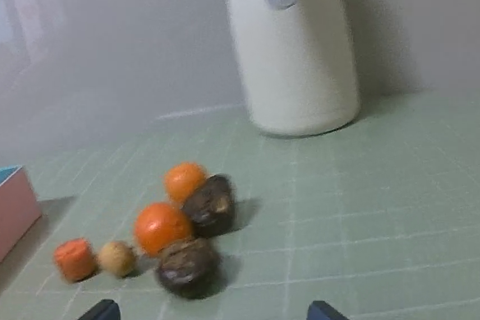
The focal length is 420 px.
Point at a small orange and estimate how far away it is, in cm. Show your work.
Position in the image: (182, 180)
Edges: (168, 194), (198, 164)
Size in the image = √((198 − 168)² + (194 − 164)²) = 42 px
True size ≈ 3.5 cm
Depth = focal length × true size / size in the image = 420 × 3.5 / 42 = 35.0 cm
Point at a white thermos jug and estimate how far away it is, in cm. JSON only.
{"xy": [285, 3], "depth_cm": 32.7}
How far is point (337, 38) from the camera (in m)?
0.392
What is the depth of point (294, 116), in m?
0.426
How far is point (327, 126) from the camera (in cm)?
42.7
